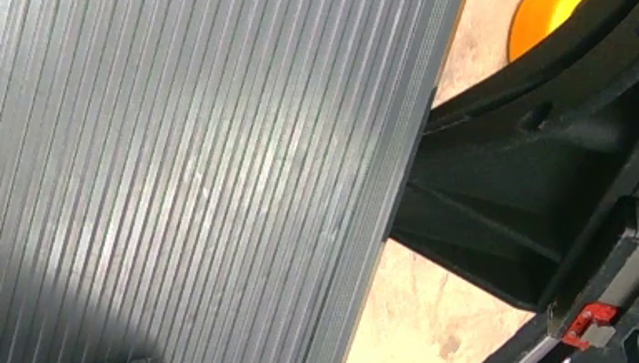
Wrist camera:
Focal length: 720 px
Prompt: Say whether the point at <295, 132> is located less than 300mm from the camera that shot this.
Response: yep

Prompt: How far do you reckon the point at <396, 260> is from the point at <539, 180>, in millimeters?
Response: 120mm

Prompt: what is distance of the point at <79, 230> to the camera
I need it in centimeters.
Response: 12.9cm

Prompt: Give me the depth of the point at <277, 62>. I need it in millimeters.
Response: 149mm

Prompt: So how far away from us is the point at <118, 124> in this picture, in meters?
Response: 0.131m

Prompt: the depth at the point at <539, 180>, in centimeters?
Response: 20.9cm

